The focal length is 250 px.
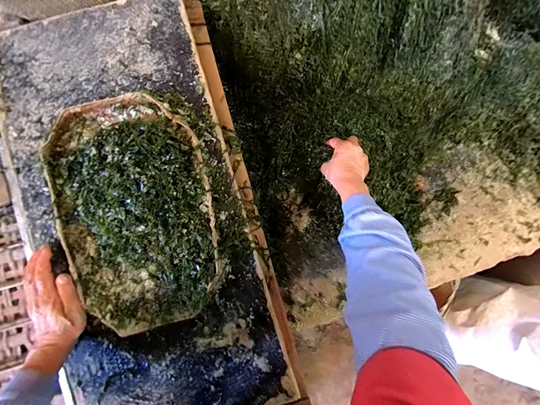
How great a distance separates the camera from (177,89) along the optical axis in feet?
1.383

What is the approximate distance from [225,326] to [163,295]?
11.3cm

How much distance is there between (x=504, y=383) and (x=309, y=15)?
1.615m

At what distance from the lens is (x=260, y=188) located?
1.943ft

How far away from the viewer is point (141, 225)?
37.3cm

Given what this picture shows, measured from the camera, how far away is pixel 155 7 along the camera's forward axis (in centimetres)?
42.5

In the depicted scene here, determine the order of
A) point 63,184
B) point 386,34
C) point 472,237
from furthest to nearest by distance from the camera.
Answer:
point 386,34, point 472,237, point 63,184

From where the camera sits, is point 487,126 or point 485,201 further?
point 487,126

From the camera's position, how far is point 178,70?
0.423 m

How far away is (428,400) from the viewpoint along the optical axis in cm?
17.5

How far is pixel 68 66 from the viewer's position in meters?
0.418

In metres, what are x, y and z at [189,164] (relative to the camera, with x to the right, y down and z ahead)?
(-0.128, -0.060, 0.398)

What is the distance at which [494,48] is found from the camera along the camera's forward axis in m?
0.726

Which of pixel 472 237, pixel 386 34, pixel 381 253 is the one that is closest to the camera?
pixel 381 253

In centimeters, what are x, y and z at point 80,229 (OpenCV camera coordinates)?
(-30.4, 4.3, 40.1)

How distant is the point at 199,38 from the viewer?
457mm

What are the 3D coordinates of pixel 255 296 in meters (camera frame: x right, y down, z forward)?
(-0.023, 0.156, 0.413)

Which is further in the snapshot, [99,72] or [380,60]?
[380,60]

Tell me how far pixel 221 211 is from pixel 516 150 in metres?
0.690

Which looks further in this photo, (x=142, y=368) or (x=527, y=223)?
(x=527, y=223)

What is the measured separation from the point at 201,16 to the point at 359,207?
0.455 meters

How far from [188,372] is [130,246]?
227 mm

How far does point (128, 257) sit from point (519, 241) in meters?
0.747
